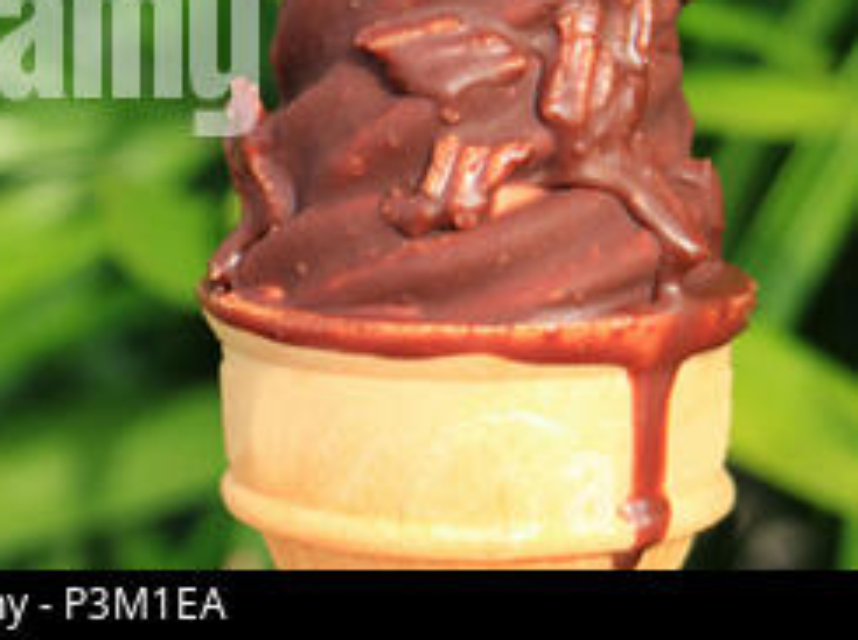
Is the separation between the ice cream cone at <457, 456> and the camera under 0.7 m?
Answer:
yes
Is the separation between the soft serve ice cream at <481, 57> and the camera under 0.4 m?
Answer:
yes
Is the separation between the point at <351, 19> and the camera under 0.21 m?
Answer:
no
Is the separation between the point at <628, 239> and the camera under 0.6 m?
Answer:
yes
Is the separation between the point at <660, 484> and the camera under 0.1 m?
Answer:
no
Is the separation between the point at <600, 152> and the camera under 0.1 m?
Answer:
no
